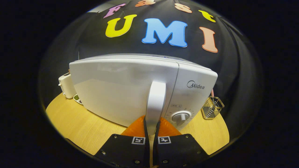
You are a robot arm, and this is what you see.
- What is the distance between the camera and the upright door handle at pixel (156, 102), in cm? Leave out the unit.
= 9.2
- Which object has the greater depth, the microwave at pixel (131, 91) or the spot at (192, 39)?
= spot at (192, 39)
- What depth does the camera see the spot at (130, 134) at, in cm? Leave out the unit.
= 7.8
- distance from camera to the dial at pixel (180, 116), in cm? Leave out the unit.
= 13.0
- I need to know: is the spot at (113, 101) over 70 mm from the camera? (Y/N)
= Y.
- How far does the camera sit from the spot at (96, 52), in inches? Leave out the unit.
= 21.0
